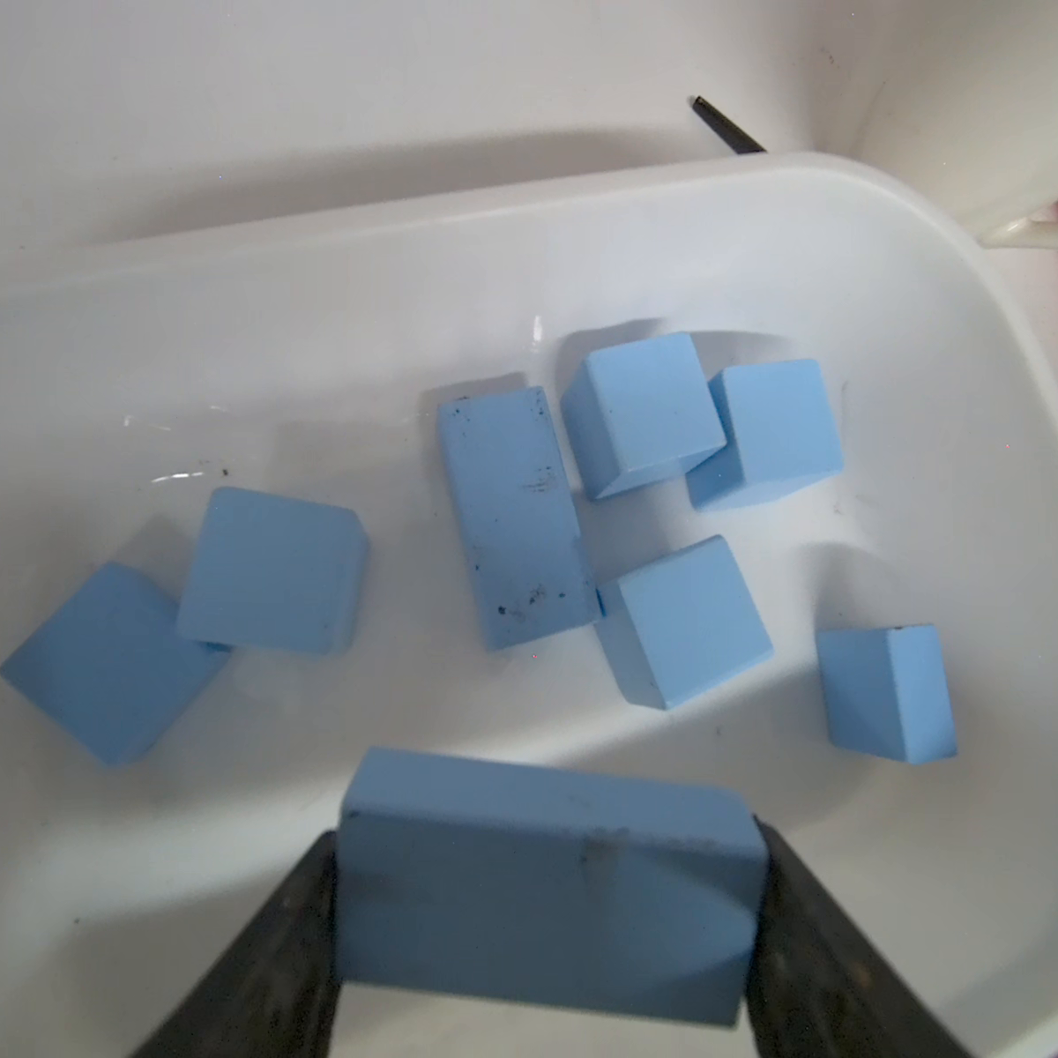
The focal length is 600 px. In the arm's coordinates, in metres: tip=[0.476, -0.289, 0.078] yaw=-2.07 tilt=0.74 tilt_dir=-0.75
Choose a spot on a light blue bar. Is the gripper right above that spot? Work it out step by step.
Light blue bar: at (545, 915)
Spot straight below the gripper: (540, 853)
Offset right in the image ≈ -0.002 m
Offset up in the image ≈ -0.005 m
Image right, in the arm's axes = (cos(yaw), sin(yaw)) = (cos(-2.07), sin(-2.07)) = (-0.479, -0.878)
Image up, in the arm's axes = (-sin(yaw), cos(yaw)) = (0.878, -0.479)
Move = offset right × image right + offset up × image up = -0.002 × (-0.479, -0.878) + (-0.005) × (0.878, -0.479) = (-0.003, 0.004) m
Target = tip + move = (0.476, -0.289) + (-0.003, 0.004) = (0.473, -0.285) m
Distance to move = √((-0.003)² + 0.004²) = 0.005 m
Lined up (within 0.02 m)? 0.005 < 0.02, so yes
